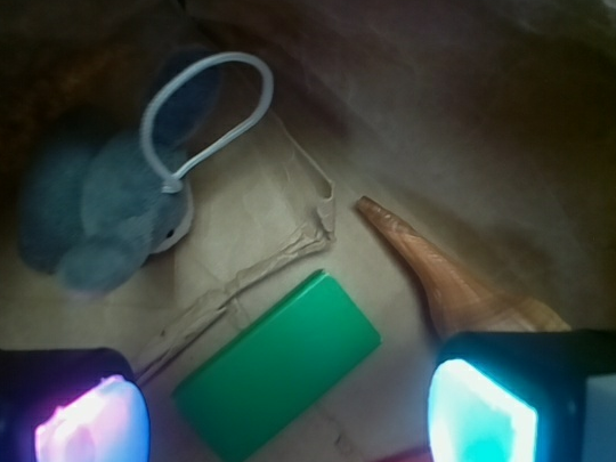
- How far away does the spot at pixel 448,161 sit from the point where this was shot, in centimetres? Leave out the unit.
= 12.7
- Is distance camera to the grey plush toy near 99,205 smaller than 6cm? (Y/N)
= N
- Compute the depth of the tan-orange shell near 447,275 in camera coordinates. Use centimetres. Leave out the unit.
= 11.9
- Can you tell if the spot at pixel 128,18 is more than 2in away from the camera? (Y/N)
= Y
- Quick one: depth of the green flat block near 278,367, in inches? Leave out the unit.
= 4.4
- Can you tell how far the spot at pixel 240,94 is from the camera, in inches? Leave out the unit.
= 5.1
